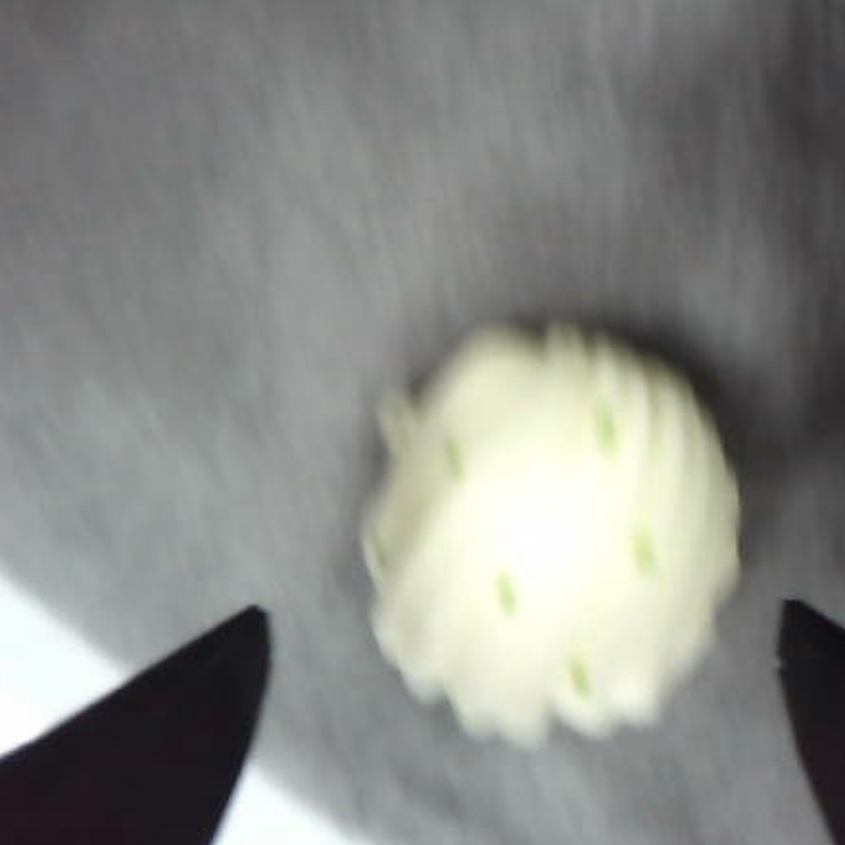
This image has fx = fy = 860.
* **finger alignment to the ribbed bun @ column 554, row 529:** 0.3 cm right, 1.7 cm up
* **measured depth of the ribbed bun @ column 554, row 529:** 11.5 cm
